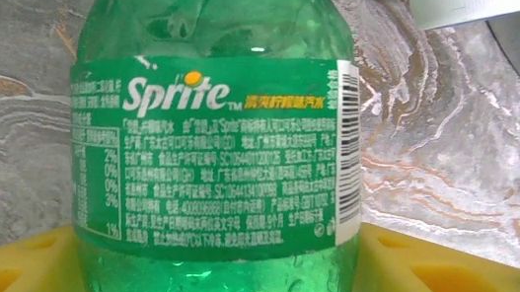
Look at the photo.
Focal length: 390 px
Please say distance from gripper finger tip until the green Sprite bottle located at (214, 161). Looks like 42 mm.
